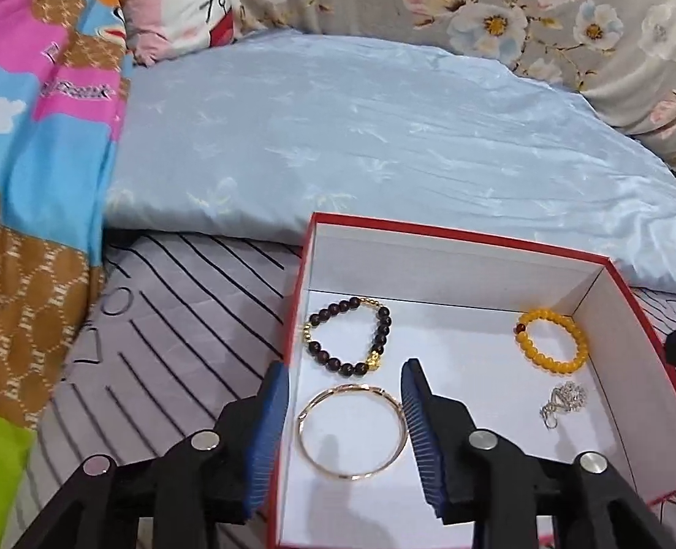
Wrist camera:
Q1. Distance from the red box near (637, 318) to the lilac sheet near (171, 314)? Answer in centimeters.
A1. 31.5 cm.

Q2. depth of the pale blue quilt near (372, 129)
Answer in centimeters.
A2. 40.9 cm.

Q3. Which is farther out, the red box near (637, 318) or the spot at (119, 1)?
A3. The spot at (119, 1).

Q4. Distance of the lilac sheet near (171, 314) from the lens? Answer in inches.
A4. 8.9 in.

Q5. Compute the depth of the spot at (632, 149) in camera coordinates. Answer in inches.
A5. 29.5 in.

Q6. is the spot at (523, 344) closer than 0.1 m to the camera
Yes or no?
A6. No.

